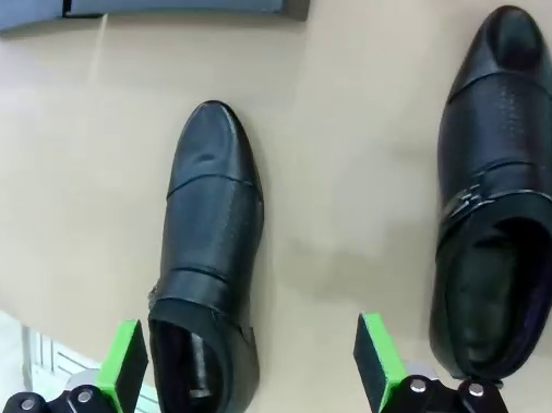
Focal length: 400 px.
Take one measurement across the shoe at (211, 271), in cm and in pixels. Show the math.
Actual size ≈ 6.8 cm
Opposite edges: (161, 270), (251, 273)
Size in the image = √((251 − 161)² + (273 − 270)²) = 90 px
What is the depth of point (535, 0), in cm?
23.3
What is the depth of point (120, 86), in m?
0.377
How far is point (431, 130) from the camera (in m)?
0.280
